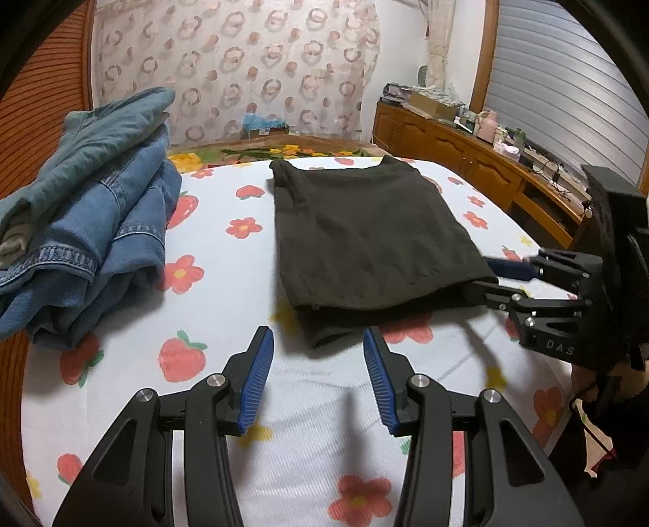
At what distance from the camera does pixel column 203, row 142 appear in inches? 63 inches
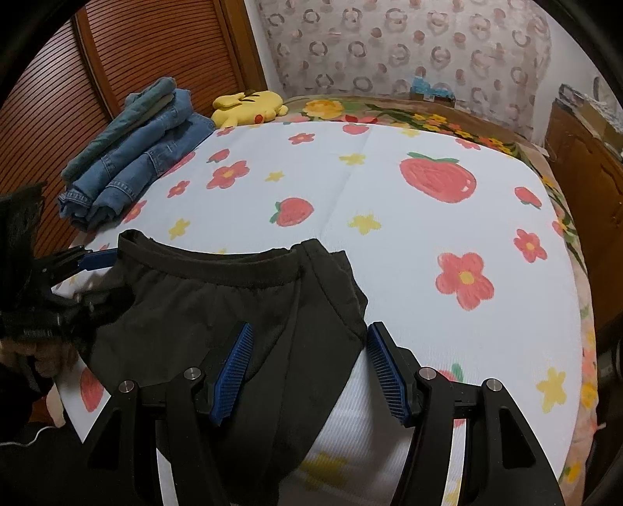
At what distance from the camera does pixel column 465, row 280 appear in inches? 5 inches
